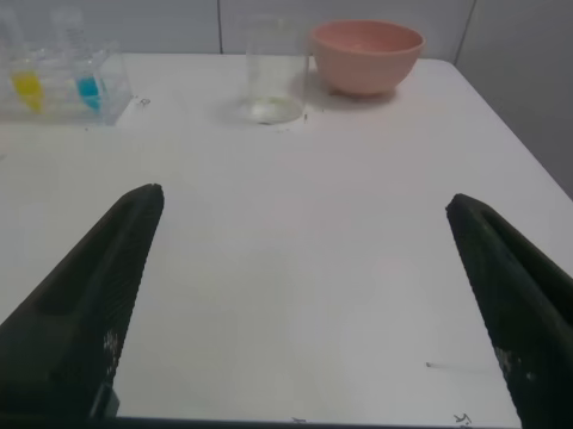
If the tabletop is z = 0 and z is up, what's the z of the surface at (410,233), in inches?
about 0.0 inches
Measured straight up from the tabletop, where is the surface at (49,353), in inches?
about 6.5 inches
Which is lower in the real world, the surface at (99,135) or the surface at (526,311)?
the surface at (99,135)
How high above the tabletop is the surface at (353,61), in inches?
about 2.4 inches
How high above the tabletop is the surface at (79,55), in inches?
about 3.2 inches
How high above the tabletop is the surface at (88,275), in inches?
about 6.3 inches
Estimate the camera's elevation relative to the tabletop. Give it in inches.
about 8.9 inches
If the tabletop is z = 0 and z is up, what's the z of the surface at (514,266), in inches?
about 6.2 inches
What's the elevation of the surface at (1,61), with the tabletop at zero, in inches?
about 2.6 inches
